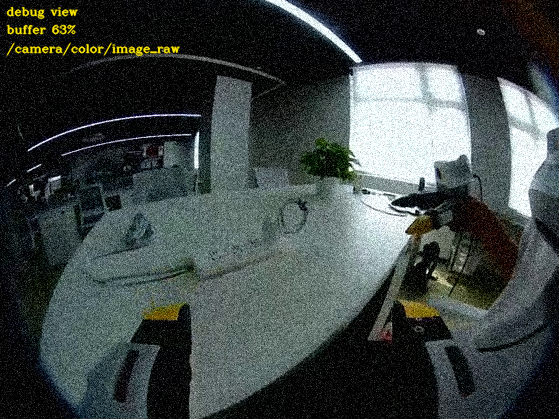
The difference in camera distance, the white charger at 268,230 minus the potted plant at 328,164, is -0.6 metres.
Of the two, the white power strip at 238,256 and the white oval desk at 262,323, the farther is the white power strip.
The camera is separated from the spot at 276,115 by 3.2 metres.
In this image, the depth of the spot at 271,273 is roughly 0.3 metres.
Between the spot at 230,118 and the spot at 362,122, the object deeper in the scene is the spot at 230,118.
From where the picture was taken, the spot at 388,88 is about 1.8 metres away.
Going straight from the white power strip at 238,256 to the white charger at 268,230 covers 0.1 metres.
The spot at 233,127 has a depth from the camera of 2.7 metres.
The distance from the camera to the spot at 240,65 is 2.1 metres.
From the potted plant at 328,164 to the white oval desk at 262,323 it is 1.0 metres.
